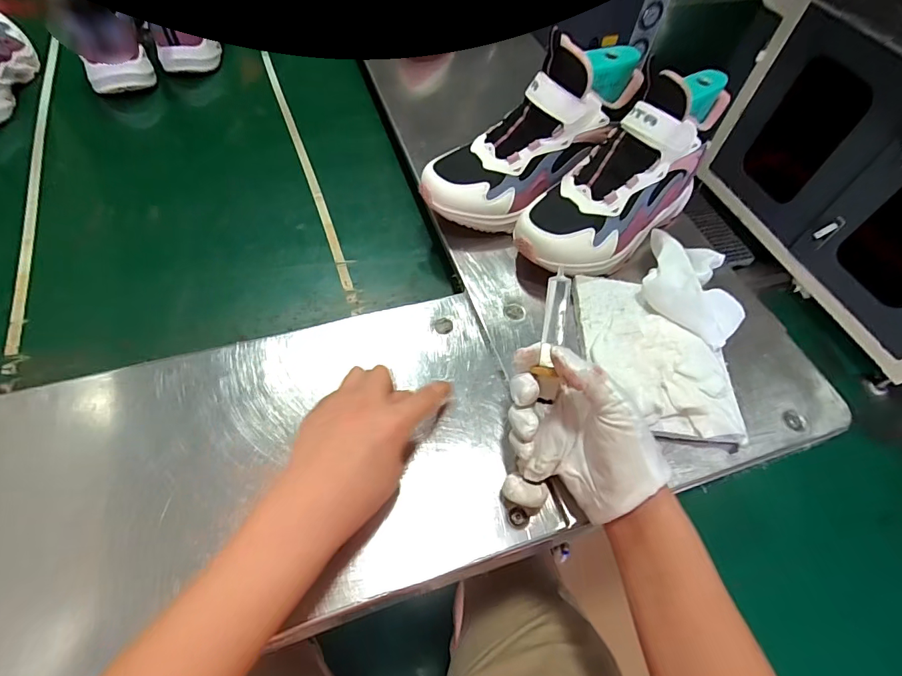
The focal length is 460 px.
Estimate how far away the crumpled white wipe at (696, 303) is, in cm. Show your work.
Opposite edges: (651, 251), (745, 313)
True span across the view ≈ 10.7 cm
Apparent span = √((745 − 651)² + (313 − 251)²) = 113 px
Distance = focal length × true span / apparent span = 460 × 10.7 / 113 = 43.6 cm
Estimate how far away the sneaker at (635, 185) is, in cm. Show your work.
Opposite edges: (725, 83), (551, 270)
True span across the view ≈ 25.4 cm
Apparent span = √((725 − 551)² + (270 − 83)²) = 255 px
Distance = focal length × true span / apparent span = 460 × 25.4 / 255 = 45.8 cm
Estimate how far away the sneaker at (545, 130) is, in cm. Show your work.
Opposite edges: (591, 60), (443, 218)
True span across the view ≈ 21.9 cm
Apparent span = √((591 − 443)² + (218 − 60)²) = 216 px
Distance = focal length × true span / apparent span = 460 × 21.9 / 216 = 46.6 cm
